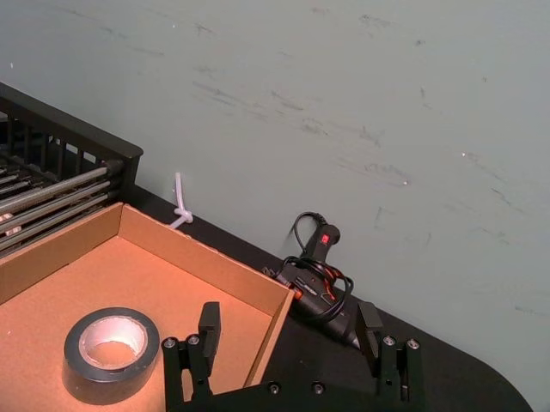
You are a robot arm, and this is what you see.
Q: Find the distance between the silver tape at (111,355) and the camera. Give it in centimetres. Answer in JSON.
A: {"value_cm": 24.6}
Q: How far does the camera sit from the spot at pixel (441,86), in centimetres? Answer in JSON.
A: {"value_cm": 32.9}
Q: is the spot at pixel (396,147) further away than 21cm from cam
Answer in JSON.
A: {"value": true}
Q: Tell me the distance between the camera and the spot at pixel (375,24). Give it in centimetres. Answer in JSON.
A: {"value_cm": 32.7}
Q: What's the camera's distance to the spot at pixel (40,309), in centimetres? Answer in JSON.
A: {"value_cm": 25.8}
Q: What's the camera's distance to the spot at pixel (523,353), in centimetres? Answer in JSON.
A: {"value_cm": 40.4}
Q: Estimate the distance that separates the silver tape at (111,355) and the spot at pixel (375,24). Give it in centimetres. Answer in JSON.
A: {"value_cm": 37.1}
